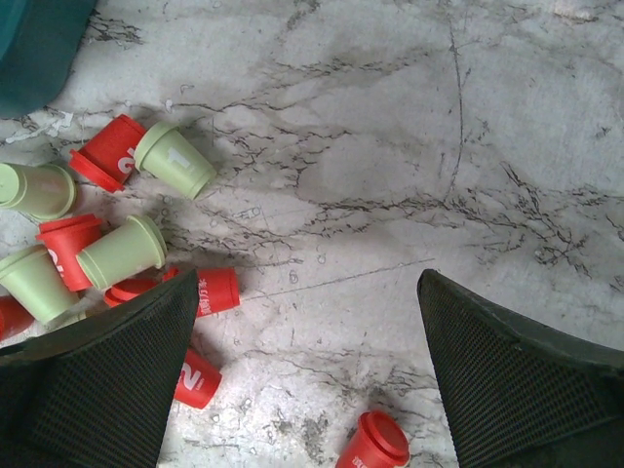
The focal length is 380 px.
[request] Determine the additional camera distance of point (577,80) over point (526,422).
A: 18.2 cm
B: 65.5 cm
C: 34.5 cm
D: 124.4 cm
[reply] A
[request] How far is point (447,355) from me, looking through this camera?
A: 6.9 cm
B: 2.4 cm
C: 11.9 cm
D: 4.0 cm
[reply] C
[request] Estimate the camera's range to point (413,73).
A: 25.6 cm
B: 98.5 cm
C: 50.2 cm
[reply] A
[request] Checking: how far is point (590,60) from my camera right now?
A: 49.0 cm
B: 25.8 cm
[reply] B
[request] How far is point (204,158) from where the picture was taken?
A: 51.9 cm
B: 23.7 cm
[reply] B
